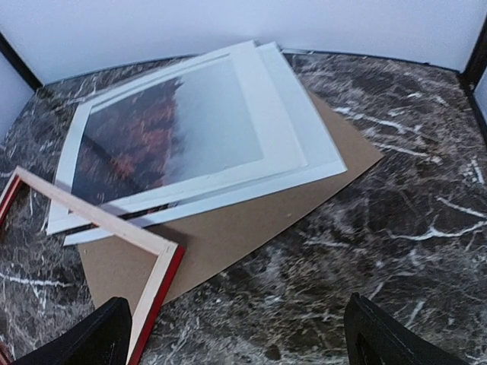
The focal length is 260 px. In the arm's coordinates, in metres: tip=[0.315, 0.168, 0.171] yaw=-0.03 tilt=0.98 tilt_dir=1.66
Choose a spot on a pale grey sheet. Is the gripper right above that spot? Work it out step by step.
Pale grey sheet: pixel (319, 152)
Spot straight below the gripper: (267, 317)
Error right in the picture ≈ 0.073 m
Error up in the picture ≈ 0.186 m
Picture right, in the arm's axes = (cos(yaw), sin(yaw)) = (cos(-0.03), sin(-0.03)) = (1.000, -0.030)
Picture up, in the arm's axes = (-sin(yaw), cos(yaw)) = (0.030, 1.000)
Move = error right * picture right + error up * picture up = 0.073 * (1.000, -0.030) + 0.186 * (0.030, 1.000) = (0.079, 0.184) m
Target = tip + move = (0.315, 0.168) + (0.079, 0.184) = (0.394, 0.352) m
Length of the move = sqrt(0.079^2 + 0.184^2) = 0.200 m
Lined up (within 0.02 m)? 0.200 >= 0.02, so no
